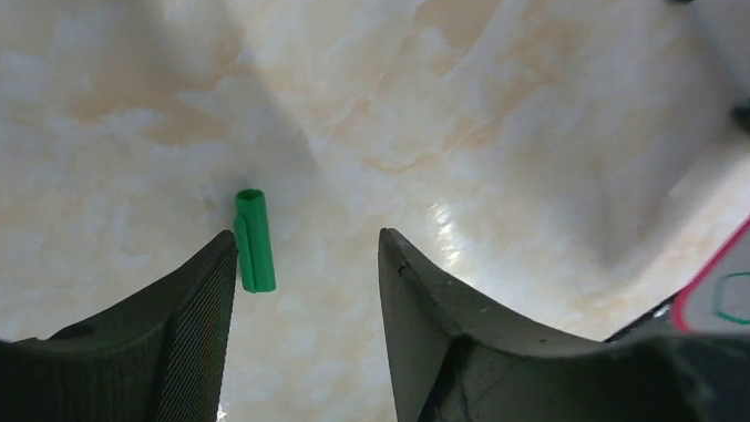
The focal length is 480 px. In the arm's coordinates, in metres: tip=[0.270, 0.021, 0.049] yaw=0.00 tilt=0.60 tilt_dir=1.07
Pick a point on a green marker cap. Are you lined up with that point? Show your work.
Green marker cap: pixel (252, 242)
Where the gripper would land if lowered straight down: (277, 197)
Gap right in the picture ≈ -0.012 m
Gap up in the picture ≈ -0.014 m
Picture right, in the arm's axes = (cos(yaw), sin(yaw)) = (cos(0.00), sin(0.00)) = (1.000, 0.000)
Picture up, in the arm's axes = (-sin(yaw), cos(yaw)) = (0.000, 1.000)
Move = gap right × picture right + gap up × picture up = -0.012 × (1.000, 0.000) + (-0.014) × (0.000, 1.000) = (-0.012, -0.014) m
New position = tip + move = (0.270, 0.021) + (-0.012, -0.014) = (0.258, 0.007) m
Length of the move = √((-0.012)² + (-0.014)²) = 0.018 m
Lined up (within 0.02 m)? 0.018 < 0.02, so yes
